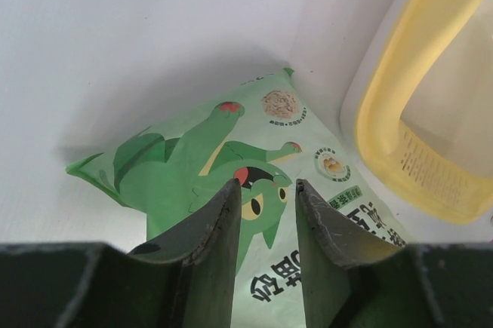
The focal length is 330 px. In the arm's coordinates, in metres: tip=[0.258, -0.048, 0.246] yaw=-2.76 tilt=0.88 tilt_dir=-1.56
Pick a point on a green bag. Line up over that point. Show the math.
Green bag: at (252, 137)
Spot straight below the gripper: (205, 158)
Error right in the picture ≈ 0.040 m
Error up in the picture ≈ 0.016 m
Picture right, in the arm's axes = (cos(yaw), sin(yaw)) = (cos(-2.76), sin(-2.76)) = (-0.928, -0.372)
Picture up, in the arm's axes = (-sin(yaw), cos(yaw)) = (0.372, -0.928)
Move = error right · picture right + error up · picture up = 0.040 · (-0.928, -0.372) + 0.016 · (0.372, -0.928) = (-0.031, -0.030) m
New position = tip + move = (0.258, -0.048) + (-0.031, -0.030) = (0.227, -0.078) m
Distance to move = √((-0.031)² + (-0.030)²) = 0.043 m
Lined up to begin with (within 0.02 m)? 0.043 ≥ 0.02, so no
